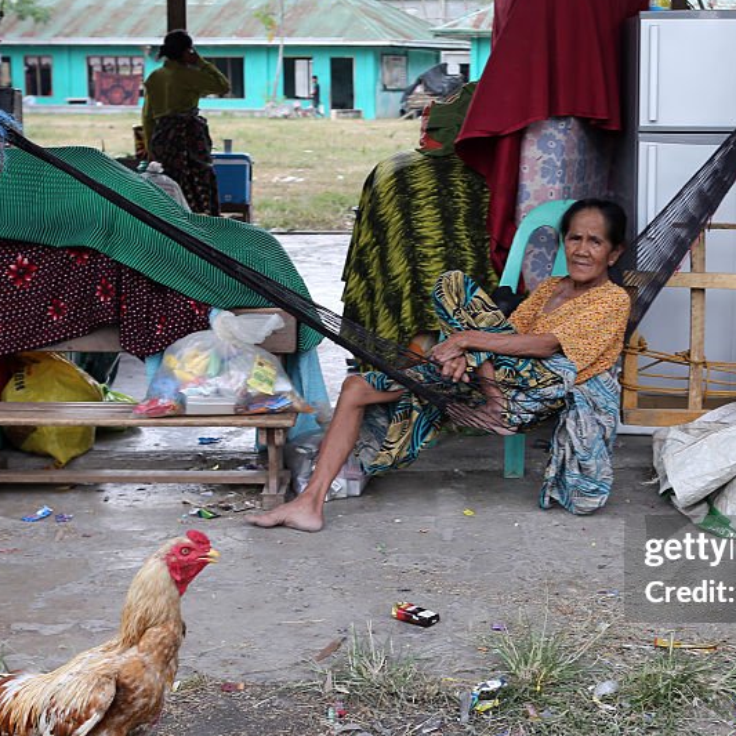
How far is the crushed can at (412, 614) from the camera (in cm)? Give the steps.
Edge pixels: (392, 607), (438, 623)
Actual size ≈ 12.8 cm
Size in the image = √((438 - 392)² + (623 - 607)²) = 49 px
Focal length ≈ 1300 px
Distance from the camera = focal length × actual size / size in the image = 1300 × 12.8 / 49 = 339.6 cm
